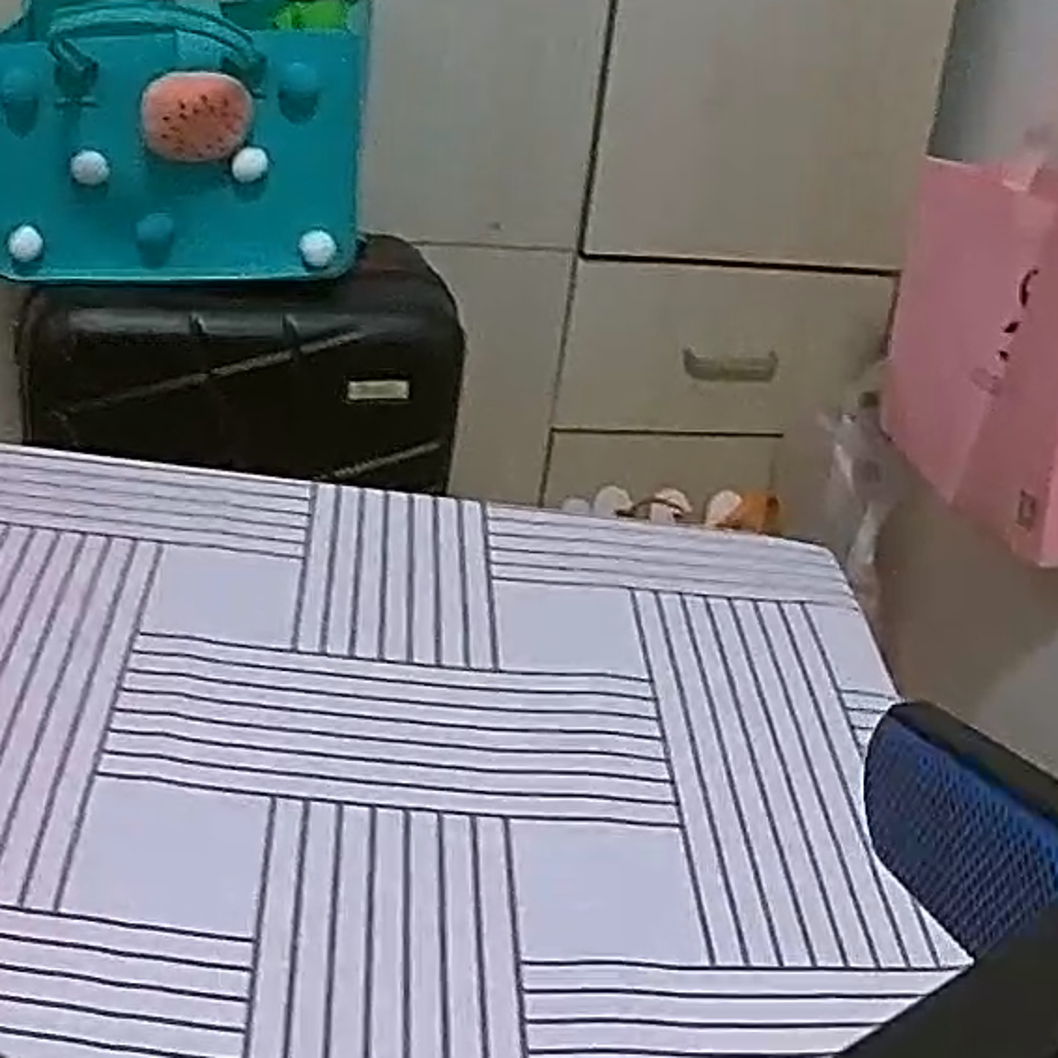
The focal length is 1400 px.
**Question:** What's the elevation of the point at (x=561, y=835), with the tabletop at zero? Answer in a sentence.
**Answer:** It's 0.0 centimeters up.

